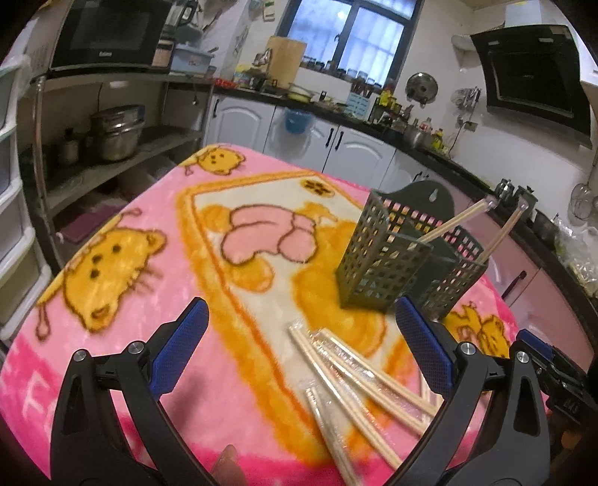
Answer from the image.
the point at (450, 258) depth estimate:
23 cm
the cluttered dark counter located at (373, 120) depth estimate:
165 cm
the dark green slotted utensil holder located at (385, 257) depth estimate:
22 cm
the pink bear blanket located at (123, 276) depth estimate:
19 cm
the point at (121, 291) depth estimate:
17 cm
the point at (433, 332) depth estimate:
8 cm
